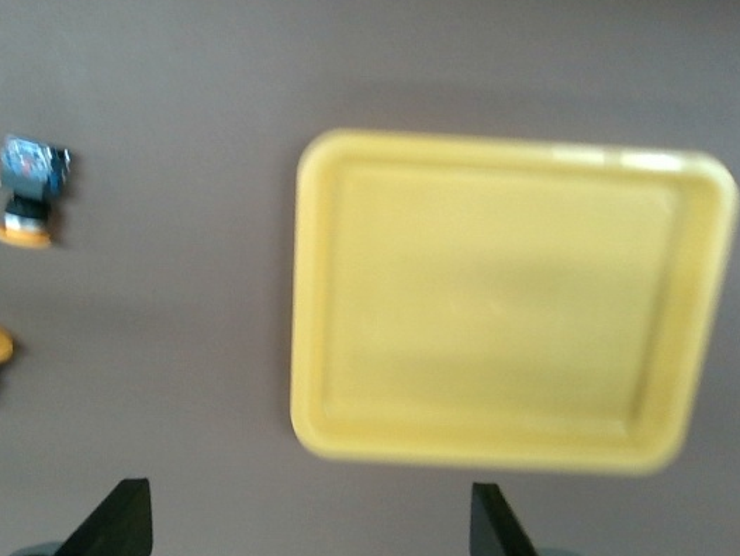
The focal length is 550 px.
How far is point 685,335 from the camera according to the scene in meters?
0.449

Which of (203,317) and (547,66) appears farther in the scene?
(203,317)

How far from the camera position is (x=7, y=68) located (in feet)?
1.344

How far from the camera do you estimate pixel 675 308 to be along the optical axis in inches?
17.97

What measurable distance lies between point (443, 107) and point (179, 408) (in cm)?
33.8

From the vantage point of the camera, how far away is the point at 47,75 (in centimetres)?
41.2

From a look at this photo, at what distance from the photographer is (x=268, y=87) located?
16.48 inches

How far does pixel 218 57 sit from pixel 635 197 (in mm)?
345

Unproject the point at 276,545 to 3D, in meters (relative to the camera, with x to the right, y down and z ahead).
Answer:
(-0.089, 0.255, 0.505)

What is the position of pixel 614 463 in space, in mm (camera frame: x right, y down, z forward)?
(211, 161, 469)

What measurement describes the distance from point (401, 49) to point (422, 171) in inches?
3.59

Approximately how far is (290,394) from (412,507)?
0.163 meters

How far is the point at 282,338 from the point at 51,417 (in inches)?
8.79

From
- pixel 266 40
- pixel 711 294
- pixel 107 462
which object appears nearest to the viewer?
pixel 266 40

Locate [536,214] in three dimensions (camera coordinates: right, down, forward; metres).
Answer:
(0.134, -0.051, 0.445)

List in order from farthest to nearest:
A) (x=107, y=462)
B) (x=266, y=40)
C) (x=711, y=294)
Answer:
(x=107, y=462) → (x=711, y=294) → (x=266, y=40)

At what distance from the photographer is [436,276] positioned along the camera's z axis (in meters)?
0.454

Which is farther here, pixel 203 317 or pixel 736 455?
pixel 736 455

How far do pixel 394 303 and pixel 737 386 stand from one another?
12.34 inches

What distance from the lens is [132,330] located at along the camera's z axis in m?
0.457

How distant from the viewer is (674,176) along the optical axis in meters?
0.430

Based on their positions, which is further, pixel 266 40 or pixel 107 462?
pixel 107 462

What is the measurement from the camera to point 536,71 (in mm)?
422
